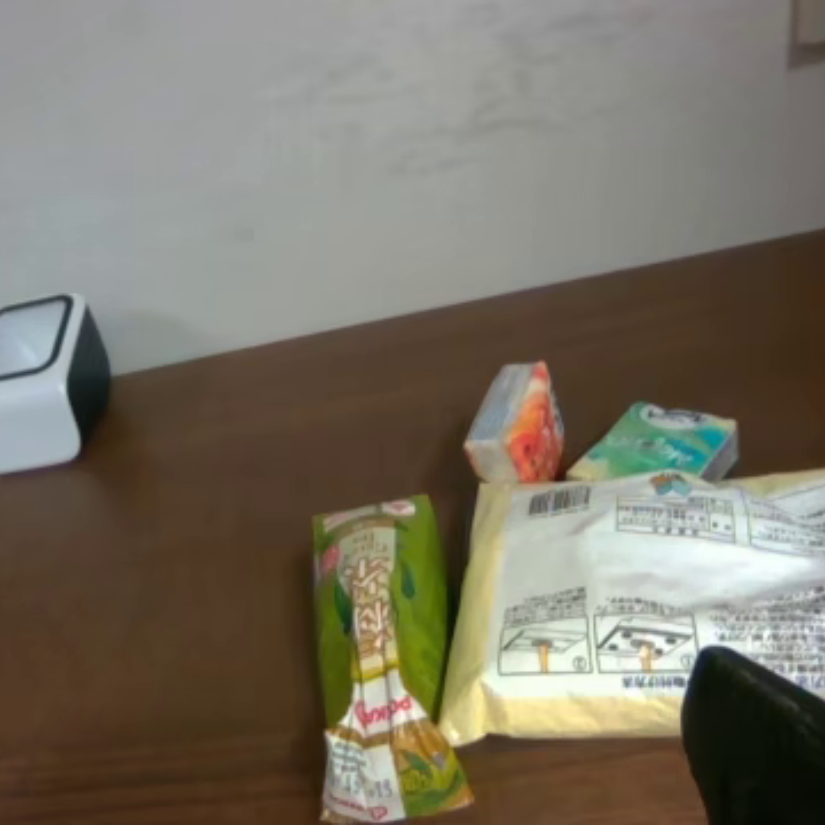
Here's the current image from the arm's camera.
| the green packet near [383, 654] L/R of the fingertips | Right |
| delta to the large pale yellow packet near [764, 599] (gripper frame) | Right 146 mm, down 88 mm, forward 126 mm |
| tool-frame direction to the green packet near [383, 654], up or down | Down |
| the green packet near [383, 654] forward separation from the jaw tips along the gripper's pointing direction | 124 mm |
